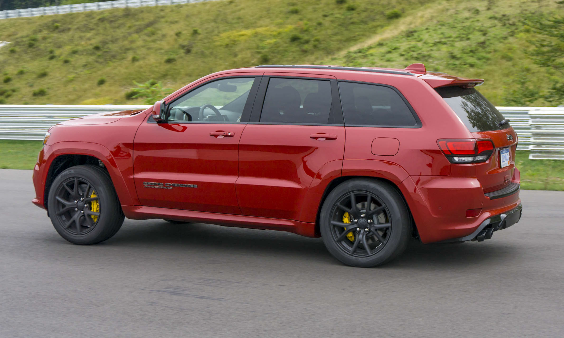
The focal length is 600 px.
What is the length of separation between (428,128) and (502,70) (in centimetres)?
2857

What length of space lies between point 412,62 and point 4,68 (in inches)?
1556

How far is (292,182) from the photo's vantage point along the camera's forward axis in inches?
210

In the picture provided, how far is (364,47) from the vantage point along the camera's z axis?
4175cm

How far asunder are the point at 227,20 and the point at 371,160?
53.3 metres

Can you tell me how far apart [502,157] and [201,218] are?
110 inches

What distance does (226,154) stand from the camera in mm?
5531

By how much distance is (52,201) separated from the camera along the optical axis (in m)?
6.25

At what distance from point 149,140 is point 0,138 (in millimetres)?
11968

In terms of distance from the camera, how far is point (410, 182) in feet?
16.3

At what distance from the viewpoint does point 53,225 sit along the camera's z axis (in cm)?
654

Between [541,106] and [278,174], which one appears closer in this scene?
[278,174]

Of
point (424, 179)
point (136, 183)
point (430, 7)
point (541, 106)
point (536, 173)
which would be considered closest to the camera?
point (424, 179)

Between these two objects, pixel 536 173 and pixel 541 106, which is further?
pixel 541 106

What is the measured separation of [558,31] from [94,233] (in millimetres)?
22845

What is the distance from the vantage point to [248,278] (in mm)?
4992

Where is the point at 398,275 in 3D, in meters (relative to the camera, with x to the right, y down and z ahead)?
(0.98, 0.90, 5.04)

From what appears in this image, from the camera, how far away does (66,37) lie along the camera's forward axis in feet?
202

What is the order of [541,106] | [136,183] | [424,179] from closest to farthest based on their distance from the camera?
[424,179], [136,183], [541,106]

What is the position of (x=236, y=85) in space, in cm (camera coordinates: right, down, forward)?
(-44, -80, 574)

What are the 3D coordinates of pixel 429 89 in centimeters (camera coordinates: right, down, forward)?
(124, -67, 505)

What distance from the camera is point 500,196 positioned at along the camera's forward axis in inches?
203

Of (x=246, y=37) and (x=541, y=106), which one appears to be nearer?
(x=541, y=106)
